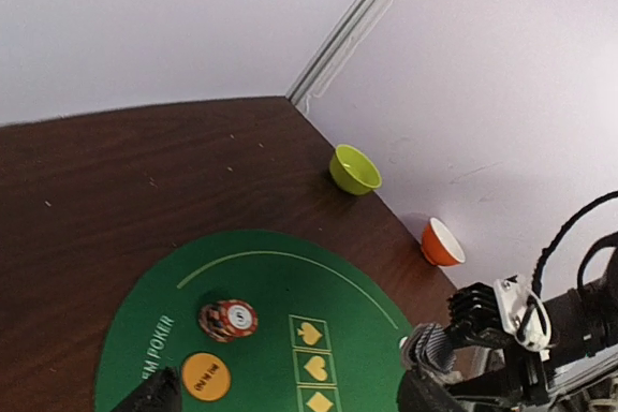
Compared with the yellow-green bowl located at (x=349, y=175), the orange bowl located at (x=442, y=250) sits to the right in the photo.
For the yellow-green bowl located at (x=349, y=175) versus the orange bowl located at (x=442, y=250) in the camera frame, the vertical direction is up.
